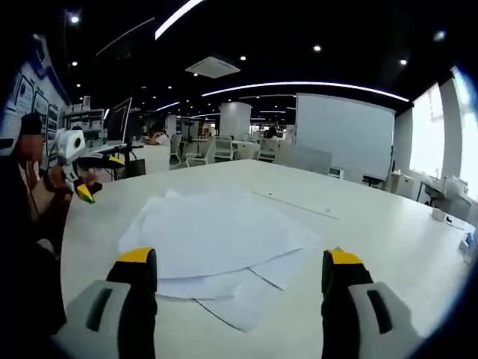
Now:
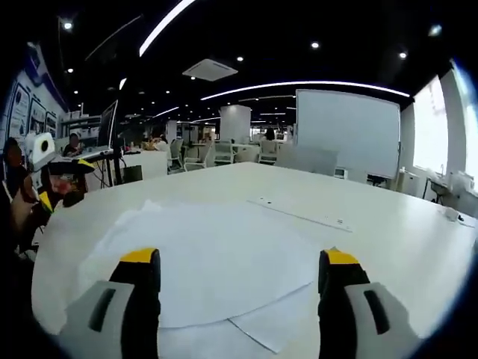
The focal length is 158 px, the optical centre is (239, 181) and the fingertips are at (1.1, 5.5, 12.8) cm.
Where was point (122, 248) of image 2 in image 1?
[152, 230]
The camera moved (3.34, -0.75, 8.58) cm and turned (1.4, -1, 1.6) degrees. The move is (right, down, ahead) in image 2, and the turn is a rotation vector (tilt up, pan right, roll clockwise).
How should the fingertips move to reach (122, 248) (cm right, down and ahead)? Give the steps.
In image 1: (152, 230)
Lens distortion: too large to triangulate
Depth by eye: about 19.1 cm
Right of the camera: about -19.6 cm
Down from the camera: about 11.2 cm
Offset = (right, down, depth) - fingertips = (-19.6, 11.2, 19.1) - (1.1, 5.5, 12.8) = (-20.7, 5.7, 6.3) cm
If I closed now, would that point be between the fingertips? no
